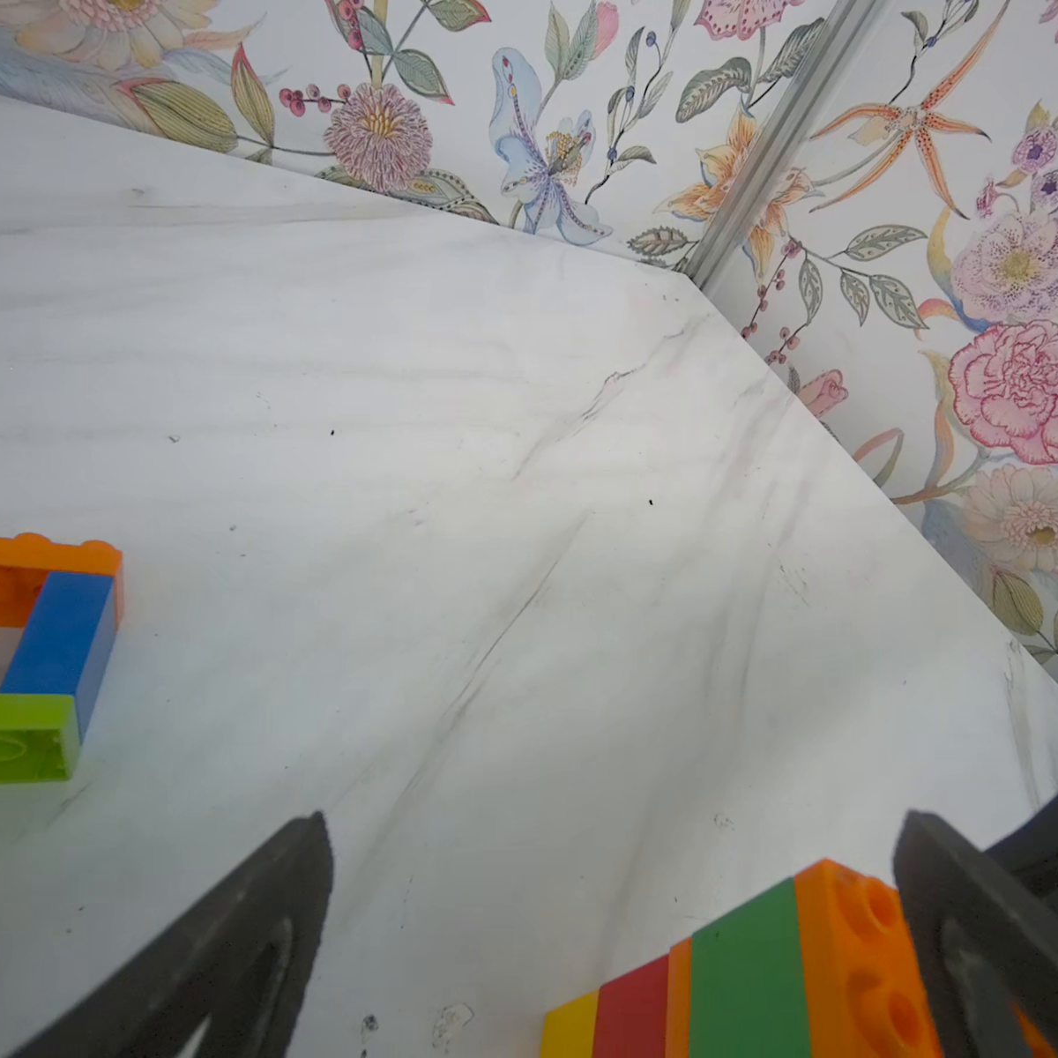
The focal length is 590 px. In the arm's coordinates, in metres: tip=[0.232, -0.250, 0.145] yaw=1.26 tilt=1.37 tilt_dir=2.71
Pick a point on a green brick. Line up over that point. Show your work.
Green brick: pixel (739, 945)
Spot straight below the gripper: (392, 1037)
Offset right in the image: about 0.042 m
Offset up in the image: about -0.001 m
Image right, in the arm's axes = (cos(yaw), sin(yaw)) = (cos(1.26), sin(1.26)) = (0.306, 0.952)
Image up, in the arm's axes = (-sin(yaw), cos(yaw)) = (-0.952, 0.306)
Move = offset right * image right + offset up * image up = 0.042 * (0.306, 0.952) + (-0.001) * (-0.952, 0.306) = (0.014, 0.040) m
Target = tip + move = (0.232, -0.250) + (0.014, 0.040) = (0.246, -0.210) m
Distance to move = sqrt(0.014^2 + 0.040^2) = 0.042 m
Lined up before the move (within 0.02 m)? 0.042 >= 0.02, so no
